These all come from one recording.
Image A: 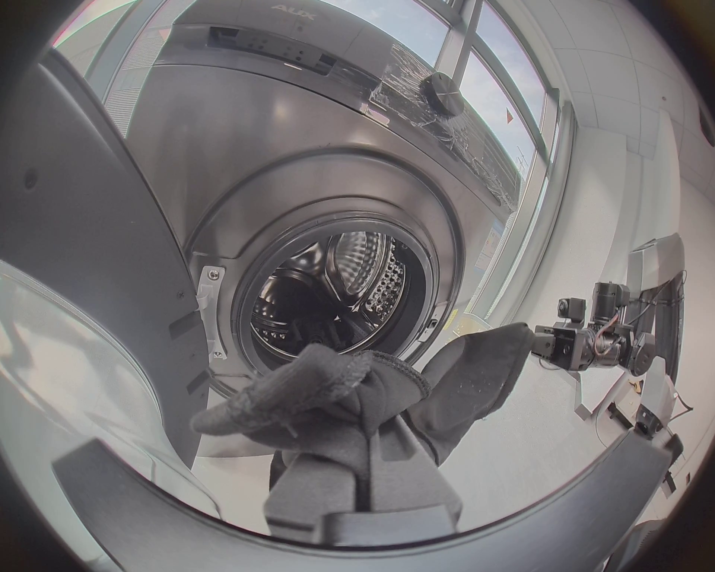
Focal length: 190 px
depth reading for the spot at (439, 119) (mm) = 170
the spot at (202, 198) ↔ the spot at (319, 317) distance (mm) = 392
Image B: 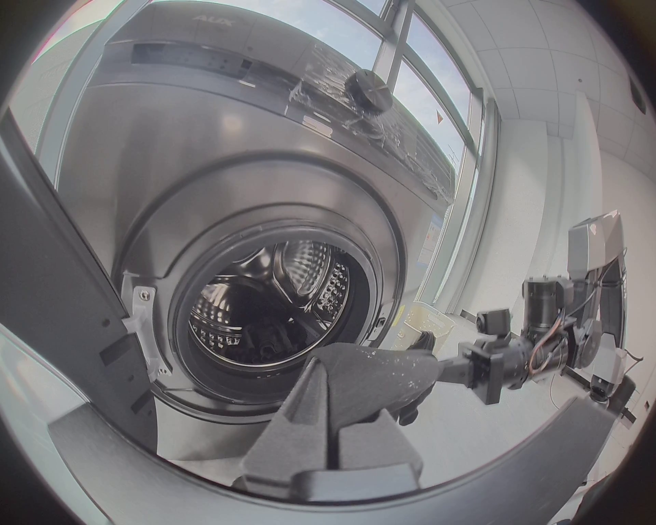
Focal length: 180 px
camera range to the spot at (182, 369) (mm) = 163
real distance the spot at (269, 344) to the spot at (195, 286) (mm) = 281
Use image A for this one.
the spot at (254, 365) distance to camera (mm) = 239
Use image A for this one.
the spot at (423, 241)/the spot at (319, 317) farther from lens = spot at (319, 317)
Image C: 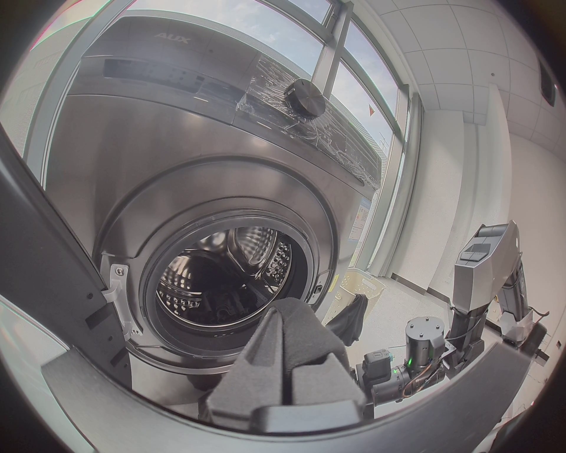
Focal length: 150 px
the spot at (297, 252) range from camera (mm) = 308
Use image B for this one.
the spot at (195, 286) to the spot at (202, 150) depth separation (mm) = 39
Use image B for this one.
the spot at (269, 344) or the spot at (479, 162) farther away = spot at (479, 162)
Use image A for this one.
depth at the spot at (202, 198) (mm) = 129
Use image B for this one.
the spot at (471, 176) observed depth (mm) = 1532
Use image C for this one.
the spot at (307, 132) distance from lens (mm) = 191
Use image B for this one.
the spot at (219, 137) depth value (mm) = 114
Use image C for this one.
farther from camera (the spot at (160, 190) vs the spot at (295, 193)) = spot at (295, 193)
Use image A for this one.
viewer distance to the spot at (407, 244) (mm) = 254
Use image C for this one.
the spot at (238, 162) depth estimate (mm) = 171
